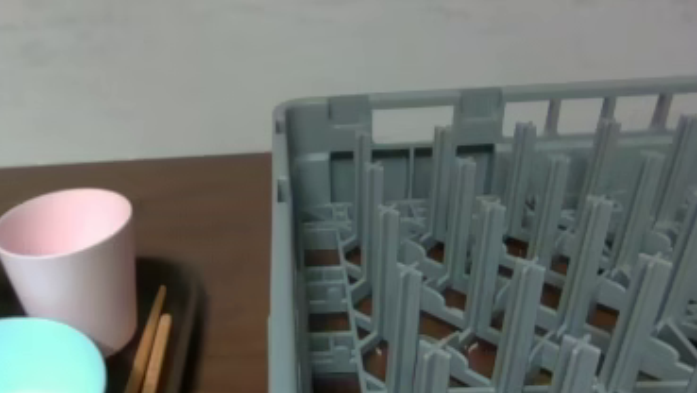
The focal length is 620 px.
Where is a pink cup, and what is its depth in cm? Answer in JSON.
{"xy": [65, 233], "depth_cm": 37.6}
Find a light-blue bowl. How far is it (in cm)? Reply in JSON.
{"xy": [10, 373], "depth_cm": 33.5}
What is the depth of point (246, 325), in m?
0.385
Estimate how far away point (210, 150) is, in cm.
62.8
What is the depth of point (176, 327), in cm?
38.6
